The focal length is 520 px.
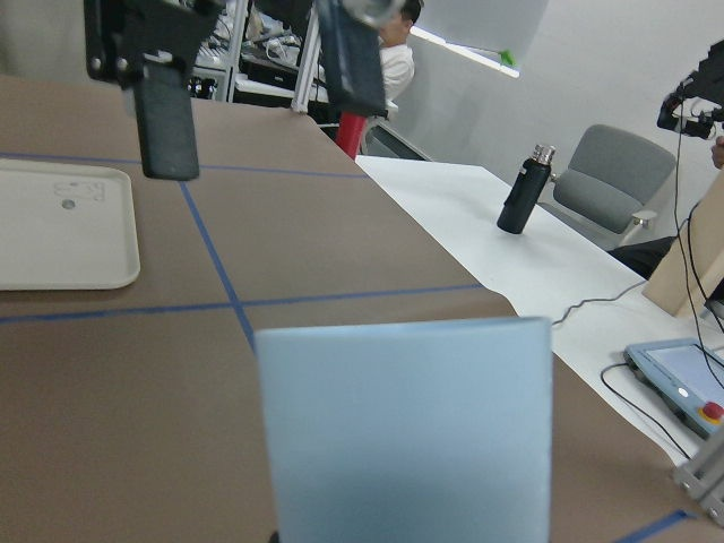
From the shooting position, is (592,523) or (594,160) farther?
(594,160)

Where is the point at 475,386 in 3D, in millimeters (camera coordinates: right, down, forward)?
(28, 29, 128)

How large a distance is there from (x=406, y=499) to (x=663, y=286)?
1.26 m

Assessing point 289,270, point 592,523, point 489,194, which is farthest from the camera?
point 489,194

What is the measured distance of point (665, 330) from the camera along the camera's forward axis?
3.626ft

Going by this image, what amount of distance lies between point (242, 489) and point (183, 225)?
1.414 feet

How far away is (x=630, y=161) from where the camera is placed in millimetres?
2457

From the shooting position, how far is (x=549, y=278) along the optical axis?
117.5 centimetres

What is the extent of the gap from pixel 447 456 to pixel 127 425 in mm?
395

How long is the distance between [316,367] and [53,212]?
0.69m

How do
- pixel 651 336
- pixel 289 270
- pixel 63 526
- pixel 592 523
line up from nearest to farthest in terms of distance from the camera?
pixel 63 526
pixel 592 523
pixel 289 270
pixel 651 336

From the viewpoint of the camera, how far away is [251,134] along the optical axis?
1.15 meters

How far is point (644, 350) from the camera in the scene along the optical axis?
0.95 m

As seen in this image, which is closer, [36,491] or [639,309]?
[36,491]

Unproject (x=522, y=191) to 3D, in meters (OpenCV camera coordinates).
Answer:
(0.391, -0.193, 1.291)

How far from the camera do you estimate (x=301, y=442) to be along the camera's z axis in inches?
5.10

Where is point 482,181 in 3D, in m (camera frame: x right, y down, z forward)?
(0.376, -0.278, 1.650)

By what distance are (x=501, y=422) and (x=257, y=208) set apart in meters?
0.76

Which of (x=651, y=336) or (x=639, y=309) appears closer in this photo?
(x=651, y=336)

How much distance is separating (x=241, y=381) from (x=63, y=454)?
0.16 m

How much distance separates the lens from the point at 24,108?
0.94 m

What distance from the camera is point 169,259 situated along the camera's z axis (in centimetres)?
66.5

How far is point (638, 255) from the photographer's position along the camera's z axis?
1.42 metres
